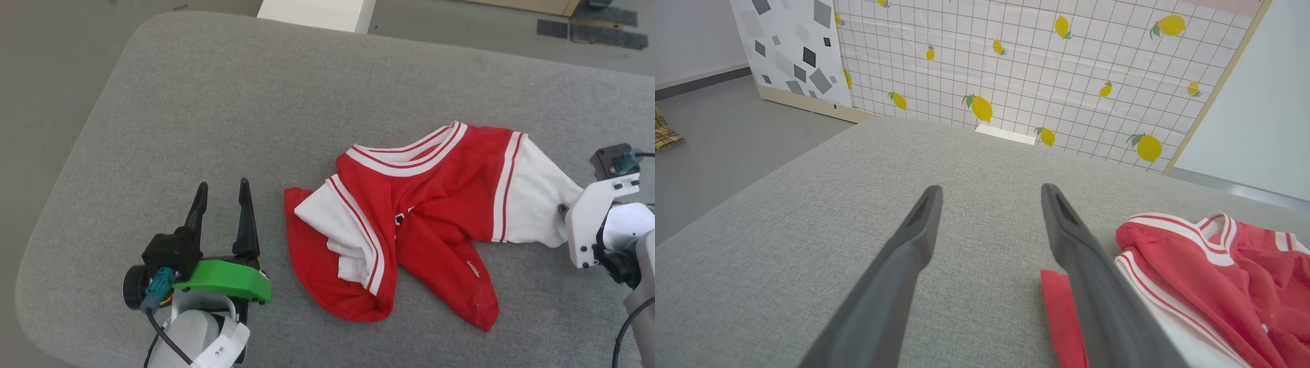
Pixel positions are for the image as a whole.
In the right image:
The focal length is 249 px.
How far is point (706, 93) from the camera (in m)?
1.230
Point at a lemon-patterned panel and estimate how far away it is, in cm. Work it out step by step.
Pixel: (1013, 61)
Opposite edges: (841, 19), (1209, 95)
Apparent size = sqrt((1209 - 841)^2 + (95 - 19)^2) = 376 px
Physical size ≈ 120.3 cm
Depth = focal length * physical size / apparent size = 249 * 120.3 / 376 = 79.7 cm
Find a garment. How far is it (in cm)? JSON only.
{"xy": [1191, 255], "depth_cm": 16.3}
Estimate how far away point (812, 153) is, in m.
0.333
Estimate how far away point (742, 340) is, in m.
0.147
